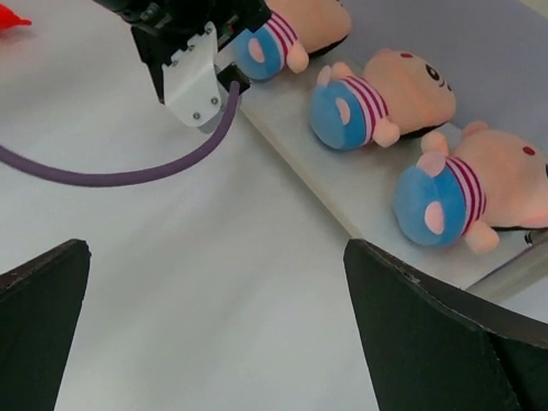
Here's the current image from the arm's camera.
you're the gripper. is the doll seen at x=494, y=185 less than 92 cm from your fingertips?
yes

